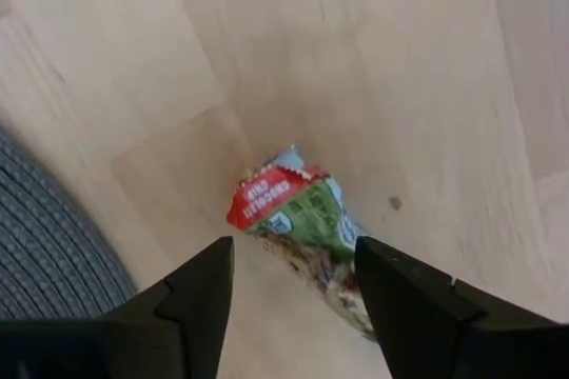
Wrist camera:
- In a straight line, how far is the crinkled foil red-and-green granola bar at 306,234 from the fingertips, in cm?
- 0.6 cm.
